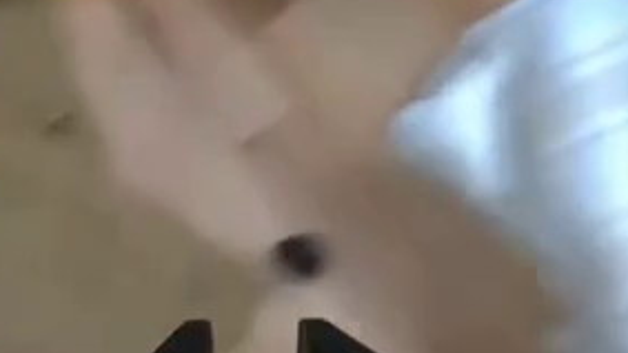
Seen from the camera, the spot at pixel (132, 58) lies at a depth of 430 millimetres.
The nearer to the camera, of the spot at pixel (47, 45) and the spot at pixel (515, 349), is the spot at pixel (515, 349).
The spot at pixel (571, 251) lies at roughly 326 millimetres from the camera.
